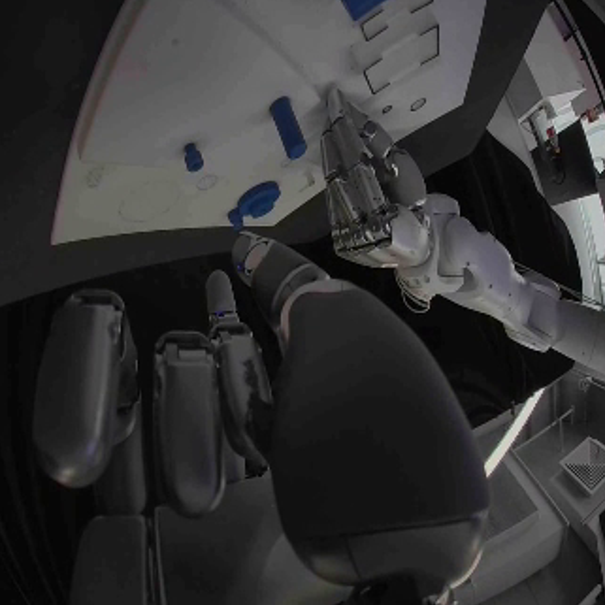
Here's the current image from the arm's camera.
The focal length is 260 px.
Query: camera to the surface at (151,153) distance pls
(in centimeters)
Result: ~14.4 centimeters
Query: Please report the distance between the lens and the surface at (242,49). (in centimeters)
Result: ~11.5 centimeters
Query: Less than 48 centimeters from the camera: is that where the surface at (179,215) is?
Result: yes
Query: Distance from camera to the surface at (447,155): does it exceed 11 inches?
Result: yes
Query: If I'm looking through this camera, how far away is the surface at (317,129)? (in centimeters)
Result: ~25.2 centimeters
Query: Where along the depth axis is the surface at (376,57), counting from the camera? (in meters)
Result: ~0.156 meters
